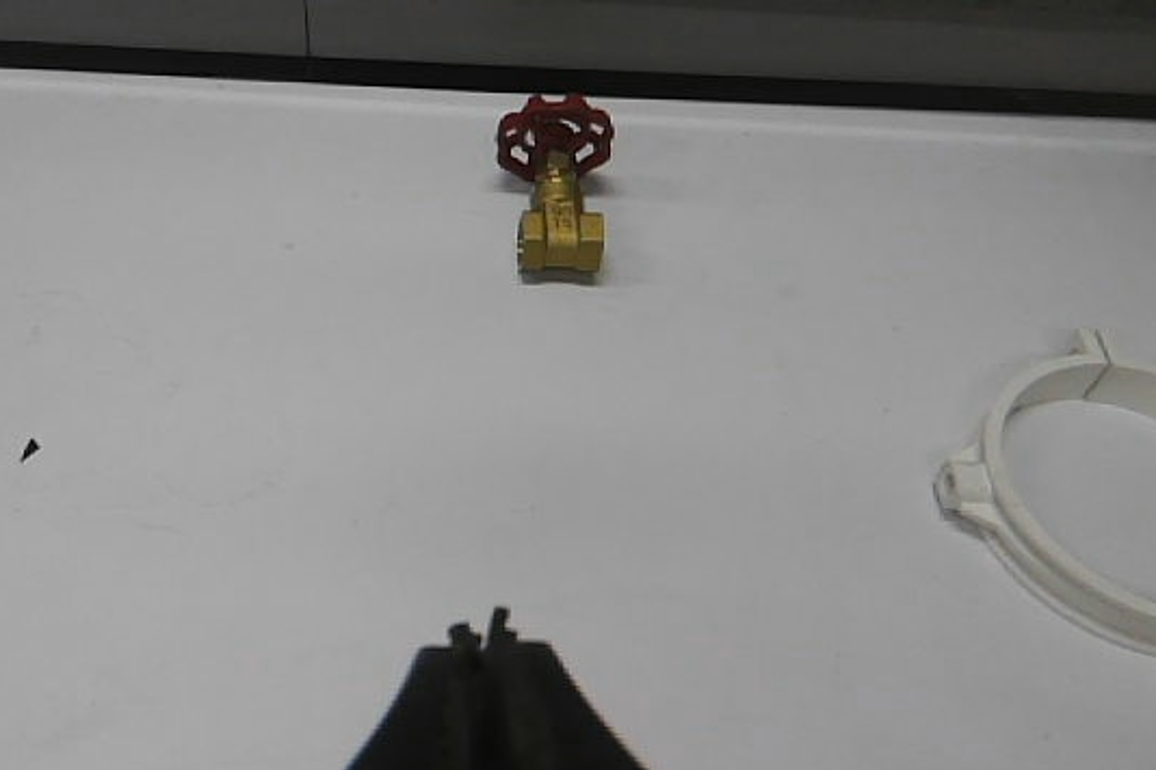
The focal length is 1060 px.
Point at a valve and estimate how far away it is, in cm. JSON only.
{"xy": [550, 141], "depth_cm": 46.0}
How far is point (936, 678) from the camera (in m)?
0.352
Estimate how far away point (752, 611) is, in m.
0.363
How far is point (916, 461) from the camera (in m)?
0.406
